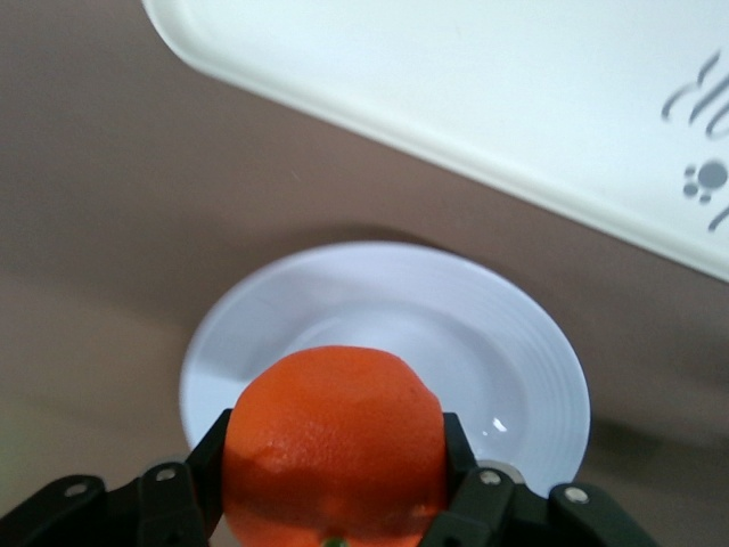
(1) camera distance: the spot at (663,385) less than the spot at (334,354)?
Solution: no
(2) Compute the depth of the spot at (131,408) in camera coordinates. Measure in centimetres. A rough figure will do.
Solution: Roughly 29cm.
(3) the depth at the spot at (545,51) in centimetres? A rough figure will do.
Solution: Around 19cm.
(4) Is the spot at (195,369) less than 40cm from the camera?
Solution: yes
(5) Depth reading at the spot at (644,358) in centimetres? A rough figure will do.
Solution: The depth is 25cm.
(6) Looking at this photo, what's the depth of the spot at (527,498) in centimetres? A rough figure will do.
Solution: 11cm.
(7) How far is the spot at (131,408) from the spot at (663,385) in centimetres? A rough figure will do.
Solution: The distance is about 33cm.
